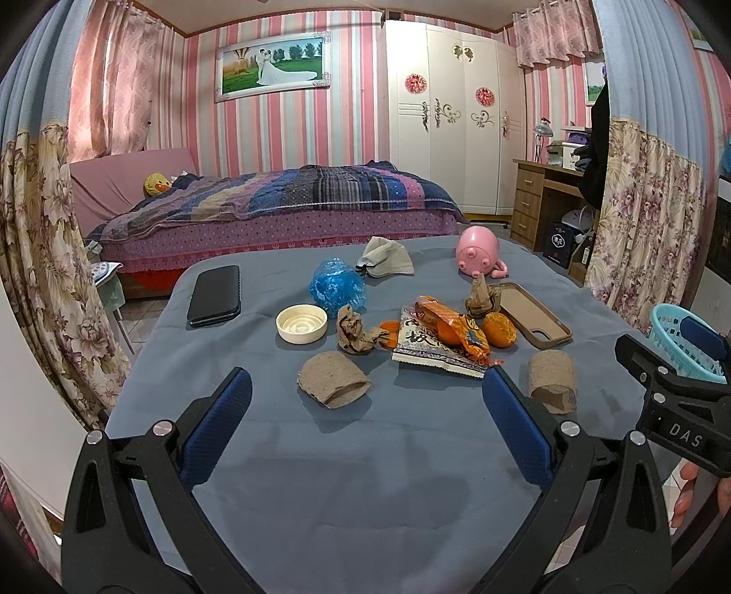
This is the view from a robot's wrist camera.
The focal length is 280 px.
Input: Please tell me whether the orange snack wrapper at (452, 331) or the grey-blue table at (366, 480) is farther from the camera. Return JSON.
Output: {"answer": "orange snack wrapper"}
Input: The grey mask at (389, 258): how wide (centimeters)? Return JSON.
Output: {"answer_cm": 8.8}
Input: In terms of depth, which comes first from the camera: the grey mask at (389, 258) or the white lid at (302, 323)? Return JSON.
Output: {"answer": "white lid"}
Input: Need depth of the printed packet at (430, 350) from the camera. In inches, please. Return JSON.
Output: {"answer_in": 10.3}
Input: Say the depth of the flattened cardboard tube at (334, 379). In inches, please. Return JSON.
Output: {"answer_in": 9.1}
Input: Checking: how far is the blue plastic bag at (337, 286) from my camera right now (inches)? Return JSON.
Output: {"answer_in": 13.9}
